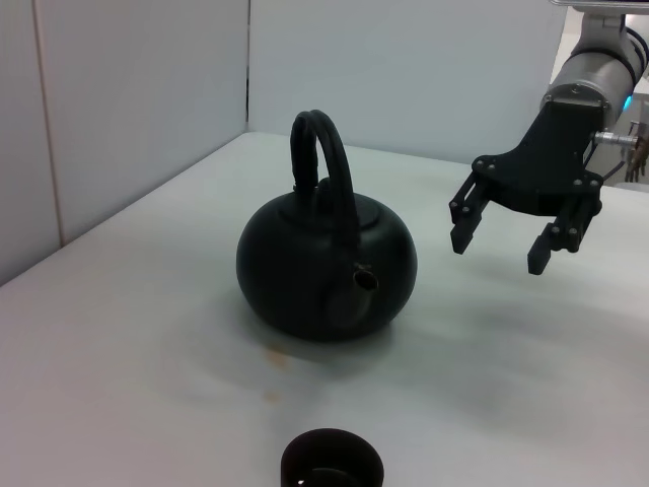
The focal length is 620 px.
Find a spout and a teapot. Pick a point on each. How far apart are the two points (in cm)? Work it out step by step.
Spout: at (348, 303), depth ≈ 38.6 cm
Teapot: at (328, 256), depth ≈ 39.1 cm
Offset across the image ≈ 3.2 cm
Depth offset = 39.1 − 38.6 = 0.5 cm
Distance = √(offset across the image² + depth offset²) = √(3.2² + 0.5²) = 3.2 cm
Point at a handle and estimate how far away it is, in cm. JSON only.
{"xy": [311, 126], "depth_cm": 41.0}
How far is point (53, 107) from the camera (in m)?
0.505
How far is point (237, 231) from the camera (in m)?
0.600
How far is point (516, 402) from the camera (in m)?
0.403
